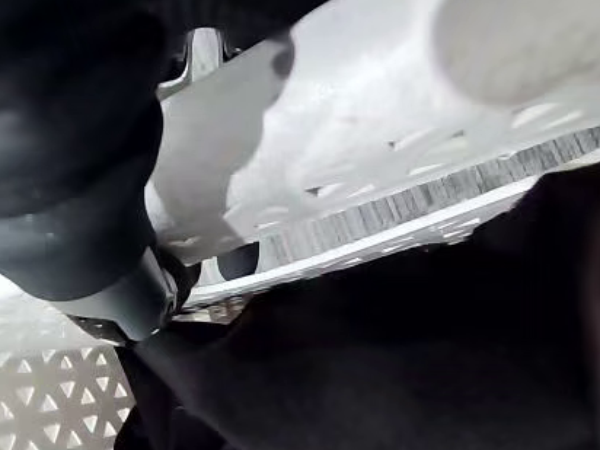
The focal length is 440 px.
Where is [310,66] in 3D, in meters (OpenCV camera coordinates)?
(0.002, -0.027, 0.076)

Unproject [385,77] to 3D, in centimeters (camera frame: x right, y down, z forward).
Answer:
(1.3, -2.4, 7.6)

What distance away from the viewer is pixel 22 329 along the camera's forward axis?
0.141m

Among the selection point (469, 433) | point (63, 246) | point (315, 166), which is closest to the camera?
point (63, 246)

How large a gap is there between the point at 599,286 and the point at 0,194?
143mm

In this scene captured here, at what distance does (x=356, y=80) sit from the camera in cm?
7.6

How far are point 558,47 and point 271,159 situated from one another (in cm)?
4.8

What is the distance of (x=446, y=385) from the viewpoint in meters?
0.134

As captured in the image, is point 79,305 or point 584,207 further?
point 584,207

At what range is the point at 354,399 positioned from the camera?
0.447 ft

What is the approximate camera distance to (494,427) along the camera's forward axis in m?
0.127

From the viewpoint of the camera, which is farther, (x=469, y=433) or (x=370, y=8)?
(x=469, y=433)

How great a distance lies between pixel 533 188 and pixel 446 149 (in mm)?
77

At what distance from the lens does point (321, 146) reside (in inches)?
3.30

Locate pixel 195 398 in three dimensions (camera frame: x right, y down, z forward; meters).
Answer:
(-0.036, 0.060, 0.147)

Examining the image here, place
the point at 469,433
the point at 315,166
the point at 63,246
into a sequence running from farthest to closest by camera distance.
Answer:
the point at 469,433 → the point at 315,166 → the point at 63,246

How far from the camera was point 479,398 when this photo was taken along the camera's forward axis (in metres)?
0.131

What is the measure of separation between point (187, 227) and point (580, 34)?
2.95 inches

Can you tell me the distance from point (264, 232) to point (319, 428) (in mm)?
70

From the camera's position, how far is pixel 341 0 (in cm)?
7.3

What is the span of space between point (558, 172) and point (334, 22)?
10.4cm

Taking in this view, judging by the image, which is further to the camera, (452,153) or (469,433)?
(469,433)

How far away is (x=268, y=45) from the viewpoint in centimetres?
7.6
